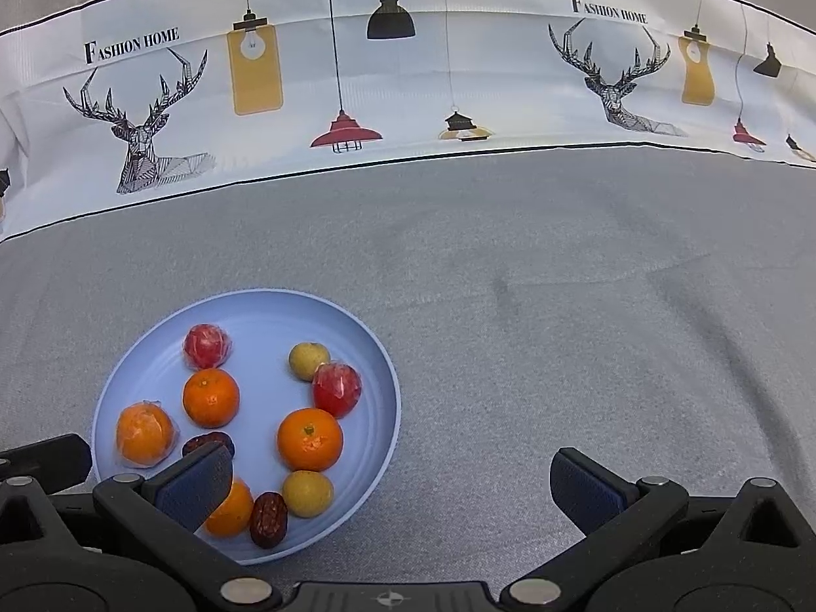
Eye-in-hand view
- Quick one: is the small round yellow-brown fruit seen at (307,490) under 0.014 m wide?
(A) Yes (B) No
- B
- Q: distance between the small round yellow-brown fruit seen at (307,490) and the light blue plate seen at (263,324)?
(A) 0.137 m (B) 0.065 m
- A
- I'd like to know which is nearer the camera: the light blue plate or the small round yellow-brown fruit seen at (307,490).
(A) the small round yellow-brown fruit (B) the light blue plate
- A
